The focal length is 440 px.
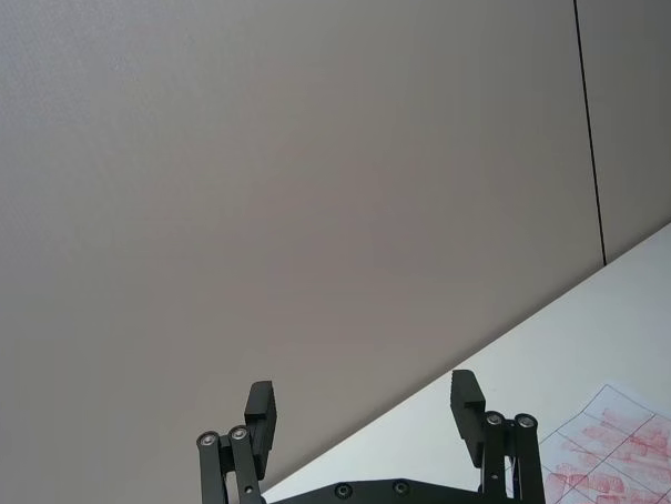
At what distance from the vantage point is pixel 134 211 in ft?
0.992

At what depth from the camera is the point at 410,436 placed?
400 millimetres

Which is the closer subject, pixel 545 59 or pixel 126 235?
pixel 126 235

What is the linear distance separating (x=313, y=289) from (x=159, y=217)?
0.467 feet

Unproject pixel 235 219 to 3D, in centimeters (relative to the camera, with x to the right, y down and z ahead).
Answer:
(-7.7, -2.5, 33.8)

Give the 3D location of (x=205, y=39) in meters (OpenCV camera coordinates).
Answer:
(-0.089, -0.146, 0.299)

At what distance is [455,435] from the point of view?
1.270 feet

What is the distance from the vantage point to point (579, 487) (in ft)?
1.016

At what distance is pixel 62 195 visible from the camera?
0.280 m

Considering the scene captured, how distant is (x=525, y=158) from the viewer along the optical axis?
0.467 meters

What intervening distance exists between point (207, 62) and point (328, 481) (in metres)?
0.350

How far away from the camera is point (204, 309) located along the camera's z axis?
34.2 centimetres

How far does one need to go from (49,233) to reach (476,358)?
408 millimetres

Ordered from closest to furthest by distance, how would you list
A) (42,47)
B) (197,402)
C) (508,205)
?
(42,47) → (197,402) → (508,205)

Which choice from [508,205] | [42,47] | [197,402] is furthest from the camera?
[508,205]

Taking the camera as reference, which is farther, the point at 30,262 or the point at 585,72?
the point at 585,72

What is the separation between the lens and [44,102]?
264 millimetres

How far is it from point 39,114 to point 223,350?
0.684 feet

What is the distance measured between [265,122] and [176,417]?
0.801 feet

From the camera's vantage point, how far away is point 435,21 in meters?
0.381

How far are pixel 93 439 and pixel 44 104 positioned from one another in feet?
0.775

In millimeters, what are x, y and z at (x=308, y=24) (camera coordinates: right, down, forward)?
(-20, -172, 330)

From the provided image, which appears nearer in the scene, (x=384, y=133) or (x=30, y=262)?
(x=30, y=262)
